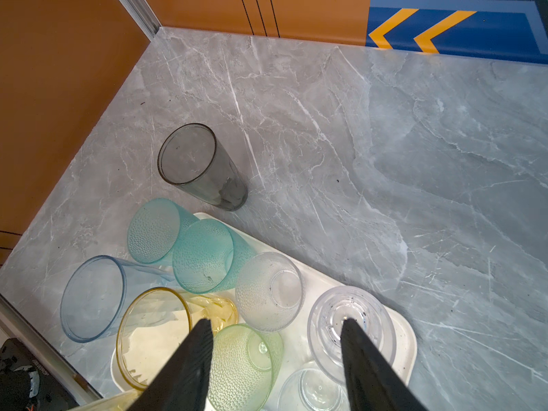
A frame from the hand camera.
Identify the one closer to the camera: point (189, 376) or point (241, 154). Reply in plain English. Point (189, 376) and point (241, 154) differ in depth, and the closer of them is point (189, 376).
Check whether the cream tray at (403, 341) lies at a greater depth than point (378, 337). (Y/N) Y
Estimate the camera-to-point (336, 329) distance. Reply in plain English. Looking through the camera, point (336, 329) is about 9.4 inches away.
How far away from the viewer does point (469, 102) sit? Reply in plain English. The camera is separated from point (469, 102) by 14.1 inches.
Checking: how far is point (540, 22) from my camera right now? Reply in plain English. Point (540, 22) lies at roughly 12.8 inches from the camera.
